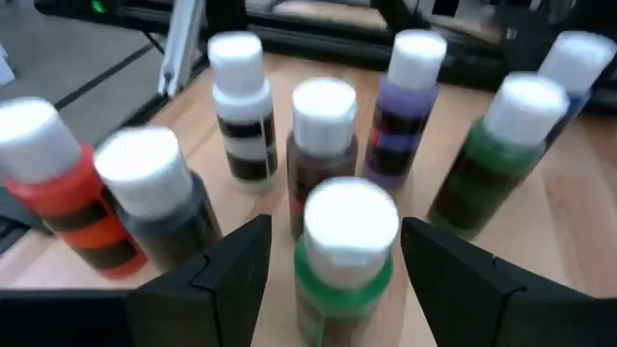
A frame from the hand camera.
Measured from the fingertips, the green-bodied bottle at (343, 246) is 2.7 centimetres away.
